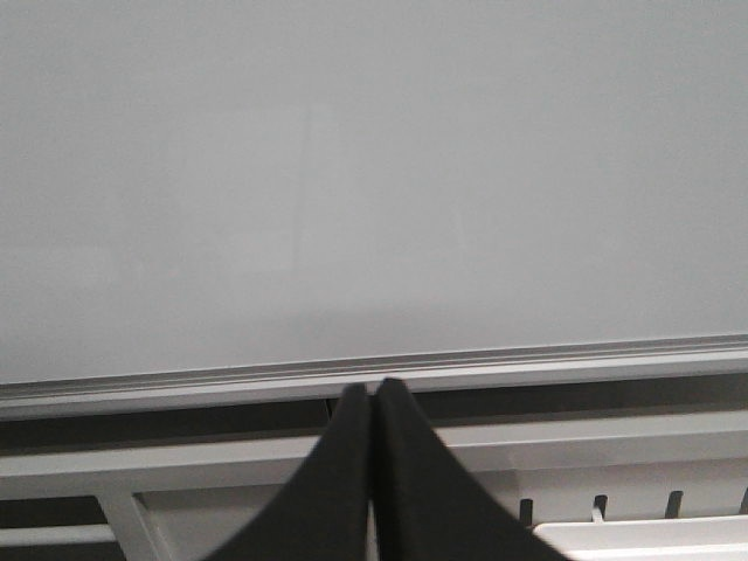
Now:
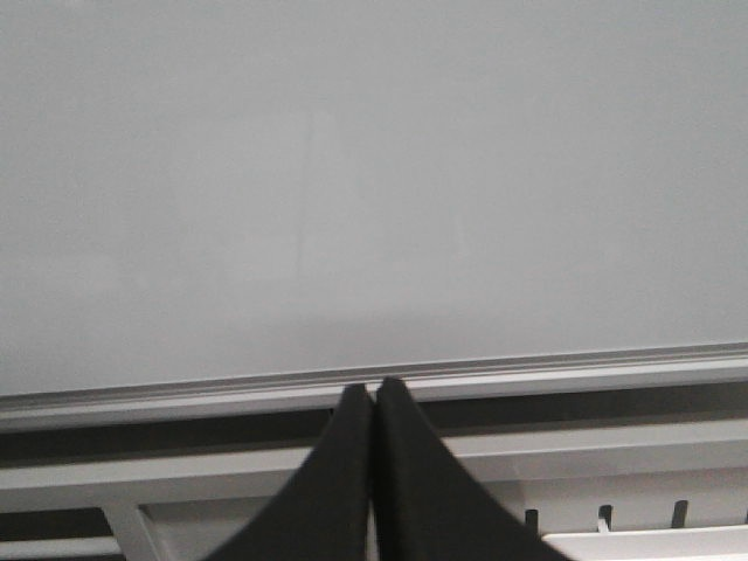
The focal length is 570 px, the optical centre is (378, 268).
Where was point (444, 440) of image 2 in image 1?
[440, 431]
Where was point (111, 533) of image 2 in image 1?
[106, 521]
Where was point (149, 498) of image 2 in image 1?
[144, 486]
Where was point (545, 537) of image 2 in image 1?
[539, 526]
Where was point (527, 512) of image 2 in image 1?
[522, 502]
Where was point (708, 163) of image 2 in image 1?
[712, 154]
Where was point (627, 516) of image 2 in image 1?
[621, 505]
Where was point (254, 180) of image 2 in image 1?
[251, 168]
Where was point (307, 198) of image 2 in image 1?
[306, 186]
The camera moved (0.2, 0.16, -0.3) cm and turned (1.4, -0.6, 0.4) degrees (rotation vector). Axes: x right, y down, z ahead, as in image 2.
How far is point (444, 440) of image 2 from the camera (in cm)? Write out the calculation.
Match in image 1: (440, 431)
Lens distortion: small
Corrected for the turn = (440, 431) rotated by (-1.4, 0.6, -0.4) degrees = (448, 446)
Shift in y = 446 - 440 = 6 px, too small to triangulate
Estimated depth ~ 30.2 cm
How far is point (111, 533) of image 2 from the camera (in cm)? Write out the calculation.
Match in image 1: (106, 521)
Lens distortion: small
Corrected for the turn = (106, 521) rotated by (-1.4, 0.6, -0.4) degrees = (112, 538)
Shift in y = 538 - 533 = 5 px, too small to triangulate
Estimated depth ~ 34.2 cm
